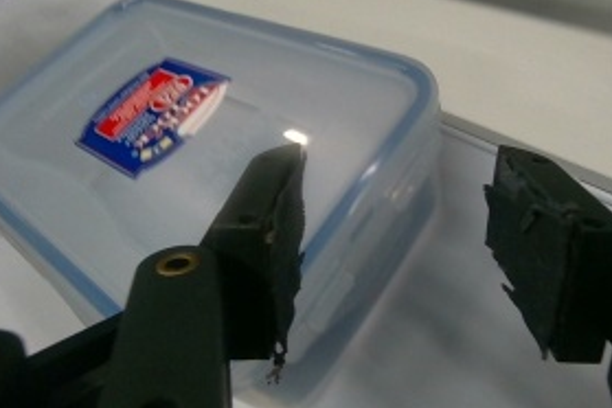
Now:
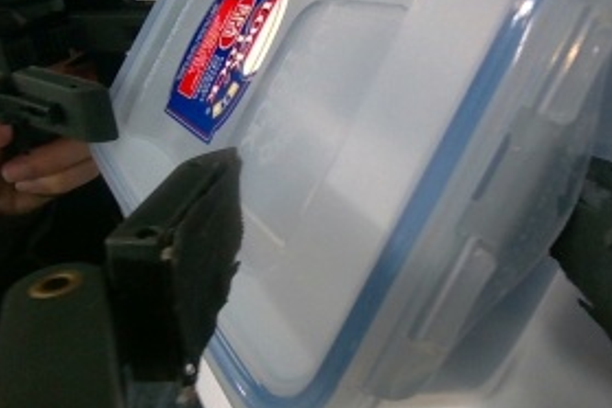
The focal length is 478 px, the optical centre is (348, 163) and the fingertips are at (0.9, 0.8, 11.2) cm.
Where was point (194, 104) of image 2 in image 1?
[116, 145]
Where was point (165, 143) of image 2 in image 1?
[76, 172]
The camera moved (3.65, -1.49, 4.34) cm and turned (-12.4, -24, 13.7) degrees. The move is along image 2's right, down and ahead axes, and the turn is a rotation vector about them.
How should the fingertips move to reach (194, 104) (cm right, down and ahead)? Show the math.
Same point in image 1: (116, 145)
Lens distortion: small
Corrected for the turn = (116, 145) rotated by (12.4, 24, -13.7) degrees = (319, 75)
Disparity in x = 319 - 194 = 125 px
Pixels from centre = 319 - 348 = -29 px
Depth = (focal length * move right - pixels from centre * move ahead) / disparity = (478 * 3.65 - (-29) * 4.34) / 125 = (1744.7 - (-125.86)) / 125 = 1870.56 / 125 = 15.0 cm
Right of the camera = (x - centre x) * depth / focal length = (194 - 348) * 15.0 / 478 = -4.8 cm
Down from the camera = (y - centre y) * depth / focal length = (104 - 163) * 15.0 / 478 = -1.9 cm
From the fingertips = (right, down, depth) - fingertips = (-4.8, -1.9, 15.0) - (0.9, 0.8, 11.2) = (-5.7, -2.7, 3.8) cm
Is that point where the fingertips would close? no
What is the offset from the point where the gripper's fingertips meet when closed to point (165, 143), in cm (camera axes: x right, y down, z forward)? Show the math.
Same point in image 1: (76, 172)
Lens distortion: small
Corrected for the turn = (76, 172) rotated by (12.4, 24, -13.7) degrees = (295, 107)
Disparity in x = 295 - 165 = 130 px
Pixels from centre = 295 - 348 = -53 px
Depth = (focal length * move right - pixels from centre * move ahead) / disparity = (478 * 3.65 - (-53) * 4.34) / 130 = (1744.7 - (-230.02)) / 130 = 1974.72 / 130 = 15.2 cm
Right of the camera = (x - centre x) * depth / focal length = (165 - 348) * 15.2 / 478 = -5.8 cm
Down from the camera = (y - centre y) * depth / focal length = (143 - 163) * 15.2 / 478 = -0.6 cm
From the fingertips = (right, down, depth) - fingertips = (-5.8, -0.6, 15.2) - (0.9, 0.8, 11.2) = (-6.7, -1.4, 4.0) cm
Is that point where the fingertips would close? no
